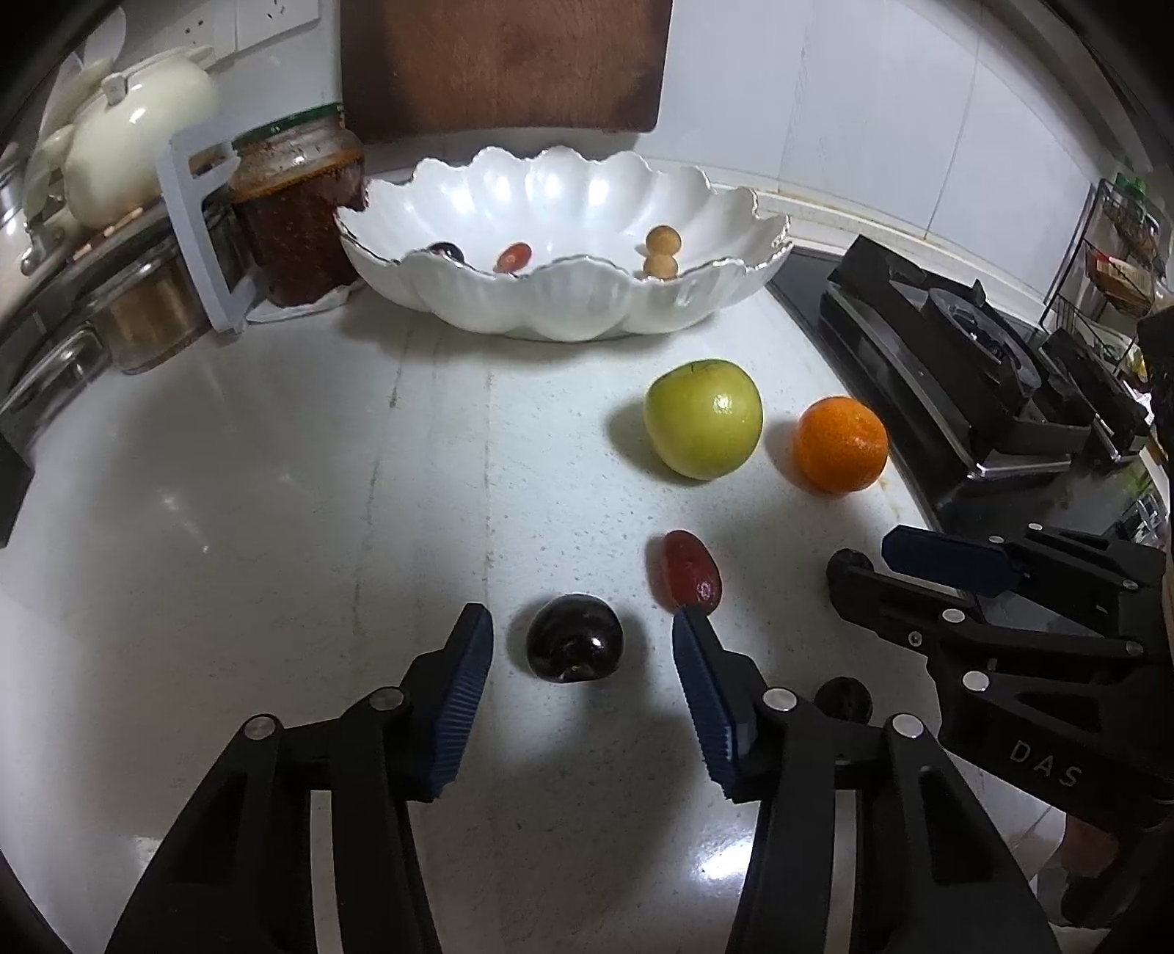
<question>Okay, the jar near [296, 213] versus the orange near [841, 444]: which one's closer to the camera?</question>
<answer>the orange</answer>
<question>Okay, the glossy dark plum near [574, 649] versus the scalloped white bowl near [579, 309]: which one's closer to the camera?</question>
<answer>the glossy dark plum</answer>
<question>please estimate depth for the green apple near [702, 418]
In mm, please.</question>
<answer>roughly 154 millimeters</answer>
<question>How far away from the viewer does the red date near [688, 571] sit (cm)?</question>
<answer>roughly 14.4 centimeters</answer>
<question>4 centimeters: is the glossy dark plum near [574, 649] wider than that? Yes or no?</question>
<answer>no</answer>
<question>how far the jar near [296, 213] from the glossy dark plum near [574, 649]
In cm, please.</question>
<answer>roughly 30.0 centimeters</answer>
